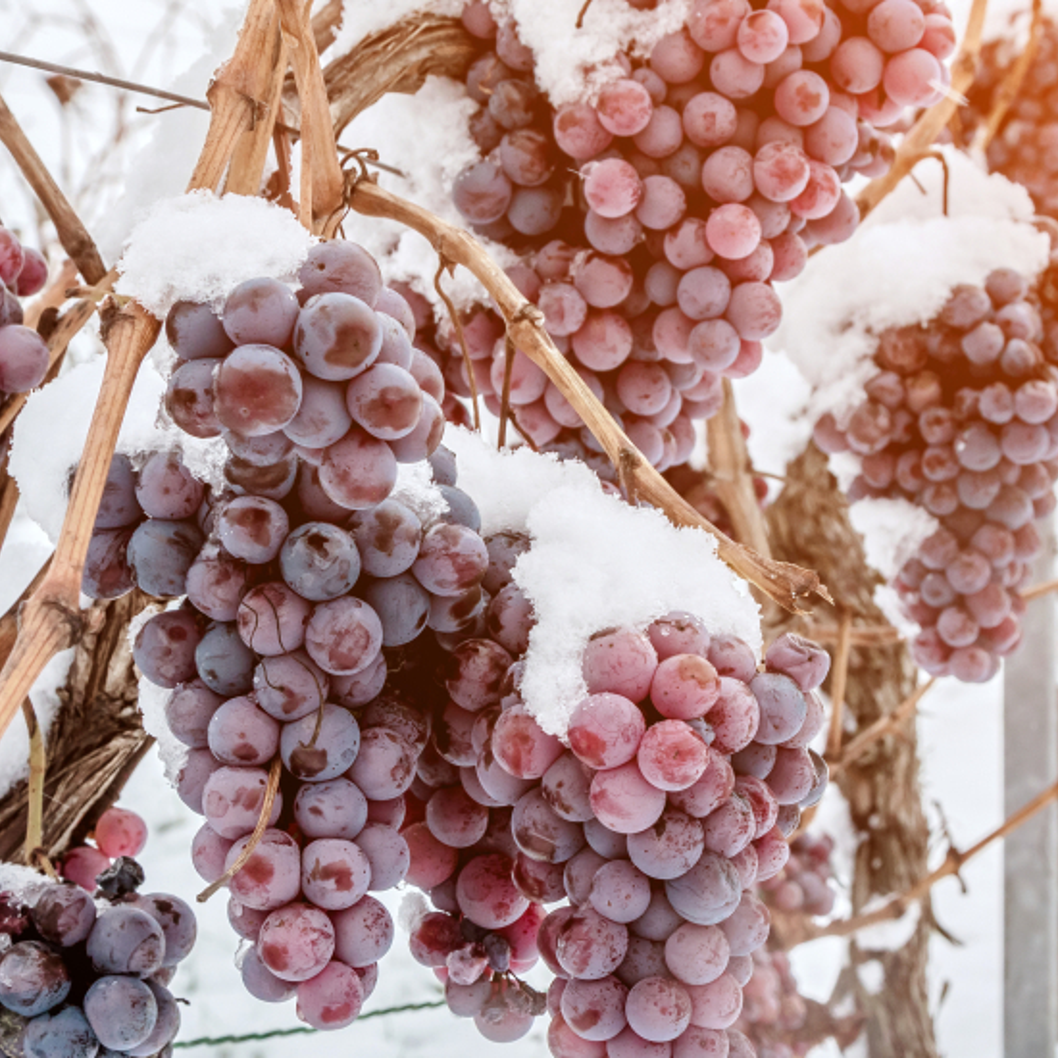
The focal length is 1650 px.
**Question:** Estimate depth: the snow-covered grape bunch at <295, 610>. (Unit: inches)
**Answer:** 10.9 inches.

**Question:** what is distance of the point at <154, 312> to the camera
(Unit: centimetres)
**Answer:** 27.1 centimetres.

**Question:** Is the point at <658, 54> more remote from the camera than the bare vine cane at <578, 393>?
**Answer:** Yep.

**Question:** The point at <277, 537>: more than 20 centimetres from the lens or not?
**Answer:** Yep.

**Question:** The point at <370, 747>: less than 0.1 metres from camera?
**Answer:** Nope.

